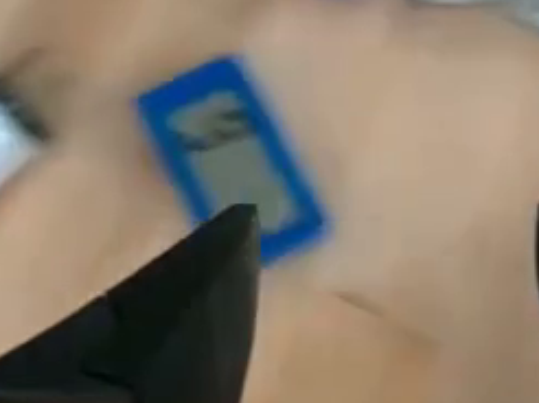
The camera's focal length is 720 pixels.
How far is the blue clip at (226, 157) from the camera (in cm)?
21.8
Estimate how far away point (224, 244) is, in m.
0.09
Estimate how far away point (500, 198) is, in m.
0.22
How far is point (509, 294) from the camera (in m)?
0.21
